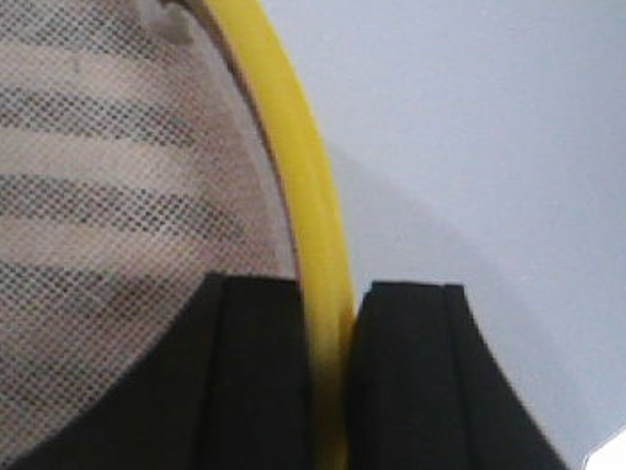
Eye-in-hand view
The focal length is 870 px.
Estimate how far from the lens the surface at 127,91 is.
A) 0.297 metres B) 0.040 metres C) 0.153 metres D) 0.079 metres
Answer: C)
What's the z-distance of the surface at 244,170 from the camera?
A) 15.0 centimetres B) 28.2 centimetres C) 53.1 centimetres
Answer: A)
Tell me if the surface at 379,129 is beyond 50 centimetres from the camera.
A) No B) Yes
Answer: A)
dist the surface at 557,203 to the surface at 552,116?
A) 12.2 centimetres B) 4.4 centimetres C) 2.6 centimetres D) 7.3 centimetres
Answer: C)
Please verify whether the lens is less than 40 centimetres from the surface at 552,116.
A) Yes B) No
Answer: A)
